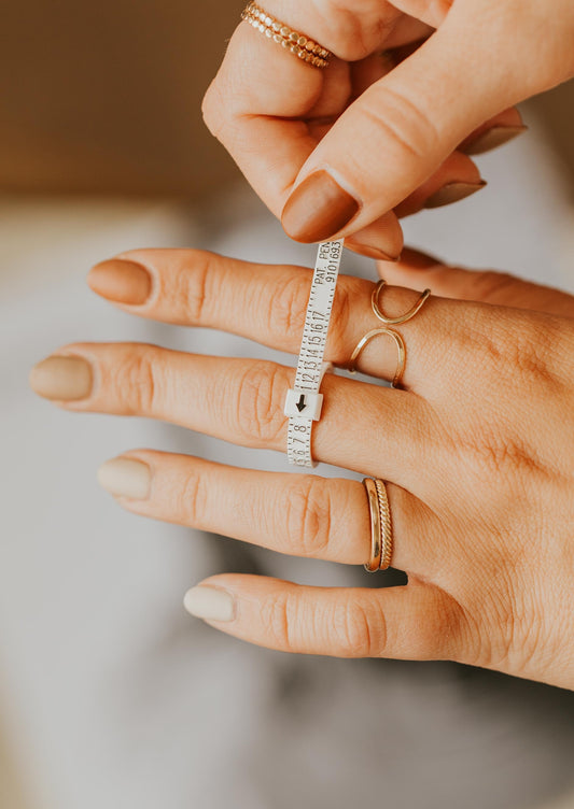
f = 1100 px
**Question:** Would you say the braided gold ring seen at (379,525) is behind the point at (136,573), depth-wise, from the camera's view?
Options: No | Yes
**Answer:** No

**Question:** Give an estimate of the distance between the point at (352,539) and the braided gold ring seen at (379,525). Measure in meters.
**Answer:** 0.006 m

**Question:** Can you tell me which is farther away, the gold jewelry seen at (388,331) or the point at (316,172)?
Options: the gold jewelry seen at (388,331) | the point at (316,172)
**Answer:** the gold jewelry seen at (388,331)

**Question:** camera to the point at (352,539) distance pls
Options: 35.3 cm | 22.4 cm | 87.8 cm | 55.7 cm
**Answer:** 22.4 cm

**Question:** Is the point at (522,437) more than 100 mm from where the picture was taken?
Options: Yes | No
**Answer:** Yes

